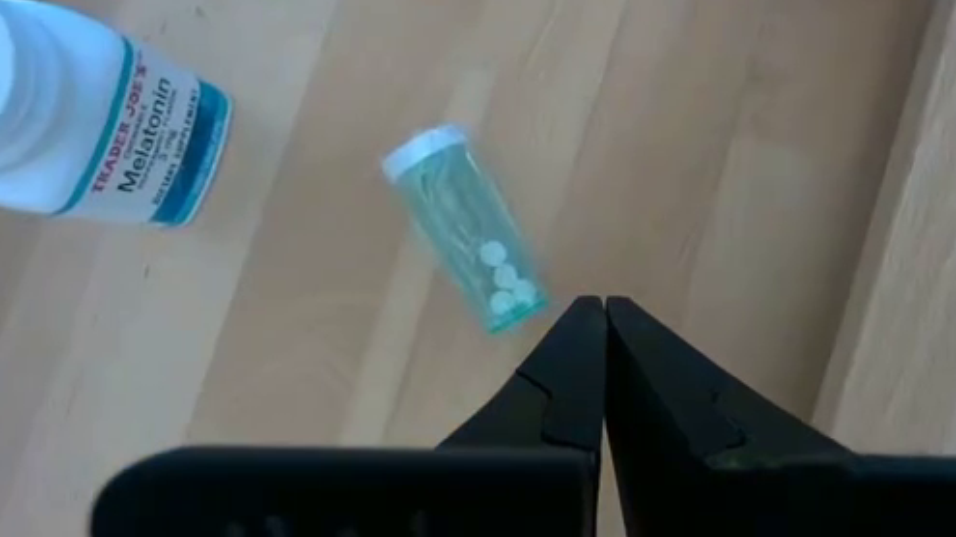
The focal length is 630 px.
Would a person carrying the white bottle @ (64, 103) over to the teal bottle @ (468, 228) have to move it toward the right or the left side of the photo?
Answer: Right.
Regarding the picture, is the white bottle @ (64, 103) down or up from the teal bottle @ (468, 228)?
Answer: Up.
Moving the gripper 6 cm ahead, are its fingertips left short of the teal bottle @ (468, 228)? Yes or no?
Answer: Yes.
